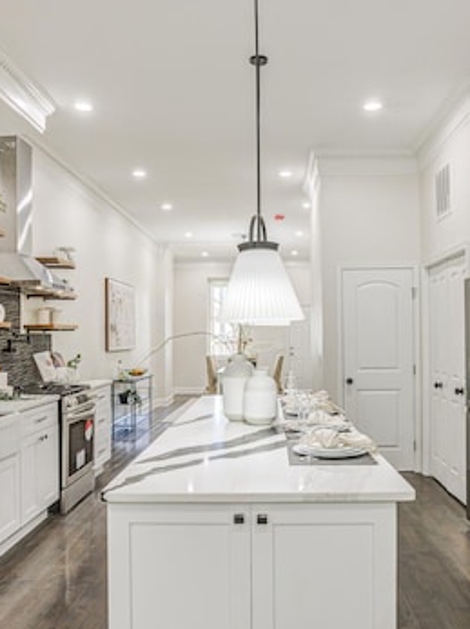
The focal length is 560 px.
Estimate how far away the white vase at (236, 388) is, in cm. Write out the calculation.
Opposite edges: (240, 354), (227, 419)
Actual size ~ 35.5 cm
Size in pixels = sqrt((240 - 227)**2 + (419 - 354)**2) = 66 px
Depth = focal length * actual size / size in pixels = 560 * 35.5 / 66 = 301.2 cm
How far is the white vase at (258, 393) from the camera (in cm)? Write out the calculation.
Opposite edges: (261, 369), (260, 425)
Actual size ~ 28.7 cm
Size in pixels = sqrt((261 - 260)**2 + (425 - 369)**2) = 56 px
Depth = focal length * actual size / size in pixels = 560 * 28.7 / 56 = 287.0 cm
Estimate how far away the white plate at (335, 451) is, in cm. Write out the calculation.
Opposite edges: (291, 450), (369, 453)
Actual size ~ 30.0 cm
Size in pixels = sqrt((369 - 291)**2 + (453 - 450)**2) = 78 px
Depth = focal length * actual size / size in pixels = 560 * 30.0 / 78 = 215.4 cm
